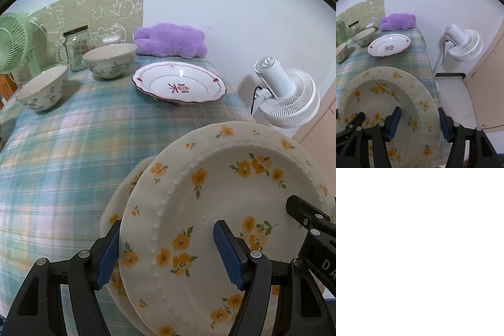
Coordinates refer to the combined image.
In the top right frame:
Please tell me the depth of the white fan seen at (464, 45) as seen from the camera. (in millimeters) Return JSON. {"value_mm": 411}
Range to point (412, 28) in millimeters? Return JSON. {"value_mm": 423}
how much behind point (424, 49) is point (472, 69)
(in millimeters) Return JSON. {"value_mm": 660}
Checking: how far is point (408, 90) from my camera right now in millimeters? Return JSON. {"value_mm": 112}
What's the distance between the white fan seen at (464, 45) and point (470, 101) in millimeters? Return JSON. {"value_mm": 928}
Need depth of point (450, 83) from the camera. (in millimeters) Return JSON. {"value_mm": 1133}
